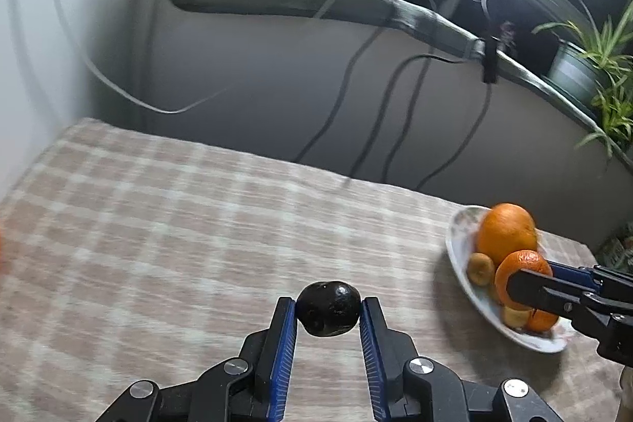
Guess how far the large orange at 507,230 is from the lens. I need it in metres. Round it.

0.26 m

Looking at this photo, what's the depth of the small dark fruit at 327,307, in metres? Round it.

0.11 m

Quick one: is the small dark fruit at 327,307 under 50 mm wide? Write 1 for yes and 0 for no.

1

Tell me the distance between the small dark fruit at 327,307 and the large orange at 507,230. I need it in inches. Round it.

9 in

